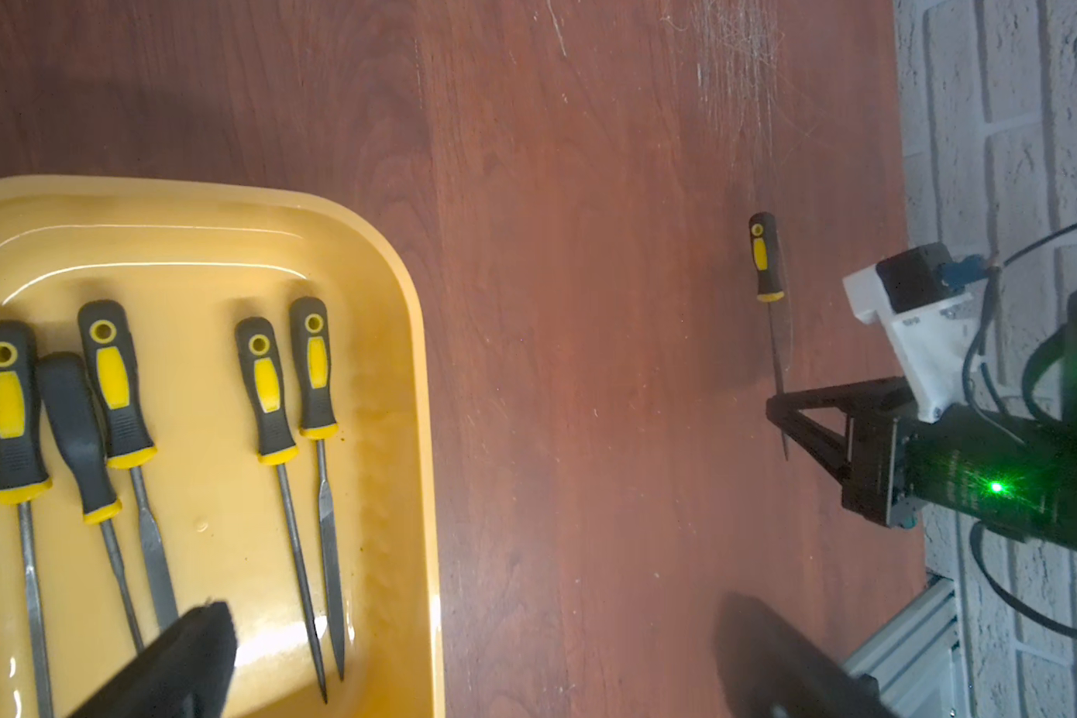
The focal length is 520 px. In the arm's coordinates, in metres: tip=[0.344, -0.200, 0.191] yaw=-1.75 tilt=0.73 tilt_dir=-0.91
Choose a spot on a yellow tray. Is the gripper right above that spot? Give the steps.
Yellow tray: pixel (204, 256)
Spot straight below the gripper: (296, 457)
Gap right in the picture ≈ -0.038 m
Gap up in the picture ≈ 0.086 m
Picture right, in the arm's axes = (cos(yaw), sin(yaw)) = (cos(-1.75), sin(-1.75)) = (-0.178, -0.984)
Picture up, in the arm's axes = (-sin(yaw), cos(yaw)) = (0.984, -0.178)
Move = gap right × picture right + gap up × picture up = -0.038 × (-0.178, -0.984) + 0.086 × (0.984, -0.178) = (0.091, 0.022) m
Target = tip + move = (0.344, -0.200) + (0.091, 0.022) = (0.435, -0.178) m
Length of the move = √(0.091² + 0.022²) = 0.094 m
Lined up (within 0.02 m)? 0.094 ≥ 0.02, so no
